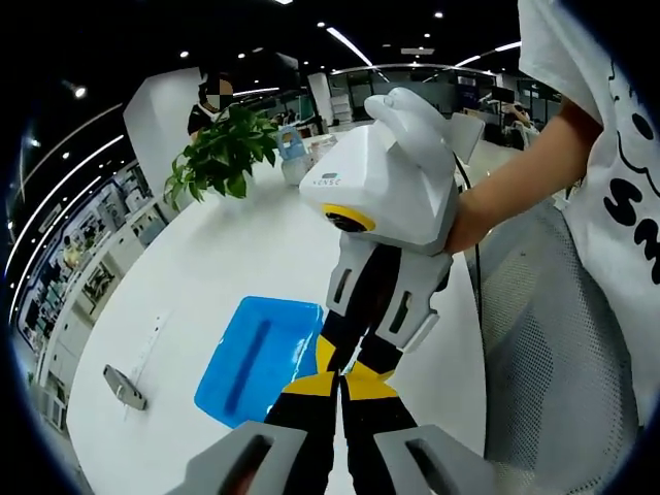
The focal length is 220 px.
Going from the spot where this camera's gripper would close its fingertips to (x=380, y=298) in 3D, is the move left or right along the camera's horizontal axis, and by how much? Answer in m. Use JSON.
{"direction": "right", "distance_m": 0.026}

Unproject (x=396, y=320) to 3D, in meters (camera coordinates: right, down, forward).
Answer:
(0.035, 0.035, 0.132)

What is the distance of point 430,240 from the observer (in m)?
0.099

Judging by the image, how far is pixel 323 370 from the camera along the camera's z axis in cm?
15.7

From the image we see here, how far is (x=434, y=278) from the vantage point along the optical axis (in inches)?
4.73

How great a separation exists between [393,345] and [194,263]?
566 mm

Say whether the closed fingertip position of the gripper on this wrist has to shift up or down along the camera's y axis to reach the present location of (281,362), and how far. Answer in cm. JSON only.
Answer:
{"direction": "down", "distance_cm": 7.2}

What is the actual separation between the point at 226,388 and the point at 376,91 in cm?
589.7

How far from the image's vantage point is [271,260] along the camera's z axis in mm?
427

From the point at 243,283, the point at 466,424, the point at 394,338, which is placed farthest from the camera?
the point at 243,283

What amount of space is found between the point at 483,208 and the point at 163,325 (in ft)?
1.883

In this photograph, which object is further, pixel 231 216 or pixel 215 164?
pixel 231 216

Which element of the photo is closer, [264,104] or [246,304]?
[246,304]

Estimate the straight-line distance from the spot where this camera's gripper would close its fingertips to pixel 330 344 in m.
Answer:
0.045

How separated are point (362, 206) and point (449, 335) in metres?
0.233

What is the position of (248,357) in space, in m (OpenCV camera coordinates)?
(-0.131, 0.131, 0.267)

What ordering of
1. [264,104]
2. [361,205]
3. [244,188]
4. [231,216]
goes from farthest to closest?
1. [264,104]
2. [231,216]
3. [244,188]
4. [361,205]

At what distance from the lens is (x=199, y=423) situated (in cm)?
20.0

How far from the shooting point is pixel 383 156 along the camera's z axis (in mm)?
87

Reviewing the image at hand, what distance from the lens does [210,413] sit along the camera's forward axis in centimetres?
16.9

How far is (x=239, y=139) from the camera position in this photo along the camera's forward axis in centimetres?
48.1

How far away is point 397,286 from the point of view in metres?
0.135

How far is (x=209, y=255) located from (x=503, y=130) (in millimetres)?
4697

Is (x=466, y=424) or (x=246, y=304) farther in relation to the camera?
(x=246, y=304)

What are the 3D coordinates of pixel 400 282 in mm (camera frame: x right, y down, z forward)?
(38, 11, 134)

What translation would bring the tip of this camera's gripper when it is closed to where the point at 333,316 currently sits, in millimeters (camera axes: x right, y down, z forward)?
(-9, -19, 49)

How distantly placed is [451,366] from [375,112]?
0.260 meters
